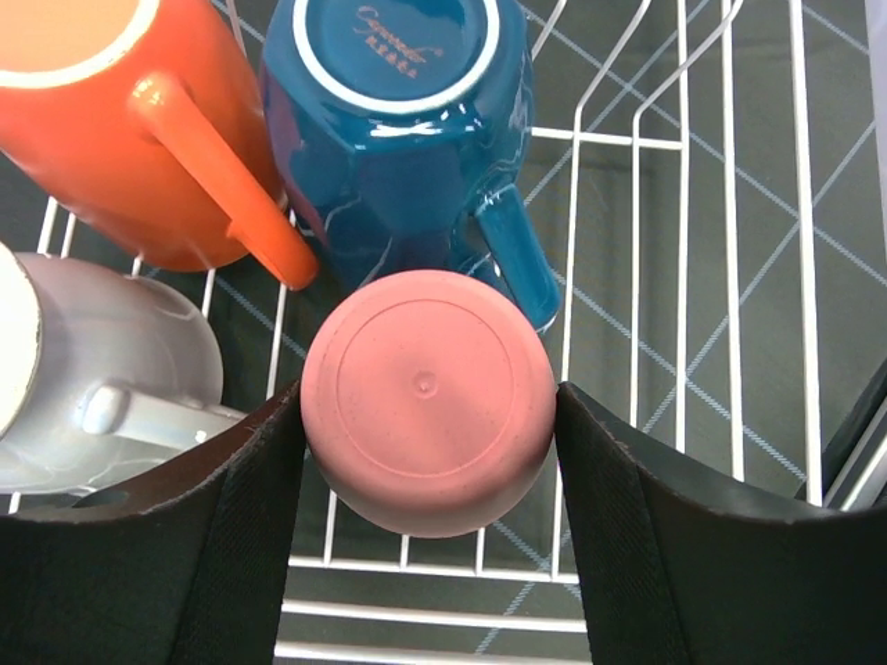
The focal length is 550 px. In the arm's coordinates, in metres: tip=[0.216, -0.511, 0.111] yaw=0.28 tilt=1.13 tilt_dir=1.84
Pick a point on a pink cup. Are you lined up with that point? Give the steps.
Pink cup: pixel (430, 387)
Going straight down, the gripper lands at: (432, 402)
Error right in the image: about -0.001 m
Error up in the image: about -0.001 m
Image right, in the arm's axes = (cos(yaw), sin(yaw)) = (cos(0.28), sin(0.28)) = (0.961, 0.276)
Image up, in the arm's axes = (-sin(yaw), cos(yaw)) = (-0.276, 0.961)
Move = error right * image right + error up * image up = -0.001 * (0.961, 0.276) + (-0.001) * (-0.276, 0.961) = (-0.001, -0.001) m
New position = tip + move = (0.216, -0.511) + (-0.001, -0.001) = (0.215, -0.512) m
Distance to move = sqrt((-0.001)^2 + (-0.001)^2) = 0.001 m
Lined up (within 0.02 m)? 0.001 < 0.02, so yes
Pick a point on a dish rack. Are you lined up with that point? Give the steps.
Dish rack: pixel (546, 568)
Going straight down, the gripper lands at: (432, 402)
Error right in the image: about 0.050 m
Error up in the image: about -0.059 m
Image right, in the arm's axes = (cos(yaw), sin(yaw)) = (cos(0.28), sin(0.28)) = (0.961, 0.276)
Image up, in the arm's axes = (-sin(yaw), cos(yaw)) = (-0.276, 0.961)
Move = error right * image right + error up * image up = 0.050 * (0.961, 0.276) + (-0.059) * (-0.276, 0.961) = (0.064, -0.043) m
New position = tip + move = (0.216, -0.511) + (0.064, -0.043) = (0.280, -0.554) m
Distance to move = sqrt(0.064^2 + (-0.043)^2) = 0.077 m
Lined up (within 0.02 m)? 0.077 >= 0.02, so no
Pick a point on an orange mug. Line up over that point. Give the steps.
Orange mug: pixel (130, 103)
Going straight down, the gripper lands at: (432, 402)
Error right in the image: about -0.076 m
Error up in the image: about 0.069 m
Image right, in the arm's axes = (cos(yaw), sin(yaw)) = (cos(0.28), sin(0.28)) = (0.961, 0.276)
Image up, in the arm's axes = (-sin(yaw), cos(yaw)) = (-0.276, 0.961)
Move = error right * image right + error up * image up = -0.076 * (0.961, 0.276) + 0.069 * (-0.276, 0.961) = (-0.092, 0.045) m
New position = tip + move = (0.216, -0.511) + (-0.092, 0.045) = (0.124, -0.466) m
Distance to move = sqrt((-0.092)^2 + 0.045^2) = 0.102 m
Lined up to begin with (within 0.02 m)? 0.102 >= 0.02, so no
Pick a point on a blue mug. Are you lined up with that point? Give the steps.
Blue mug: pixel (398, 100)
Going straight down, the gripper lands at: (432, 402)
Error right in the image: about -0.009 m
Error up in the image: about 0.061 m
Image right, in the arm's axes = (cos(yaw), sin(yaw)) = (cos(0.28), sin(0.28)) = (0.961, 0.276)
Image up, in the arm's axes = (-sin(yaw), cos(yaw)) = (-0.276, 0.961)
Move = error right * image right + error up * image up = -0.009 * (0.961, 0.276) + 0.061 * (-0.276, 0.961) = (-0.025, 0.056) m
New position = tip + move = (0.216, -0.511) + (-0.025, 0.056) = (0.191, -0.455) m
Distance to move = sqrt((-0.025)^2 + 0.056^2) = 0.061 m
Lined up (within 0.02 m)? 0.061 >= 0.02, so no
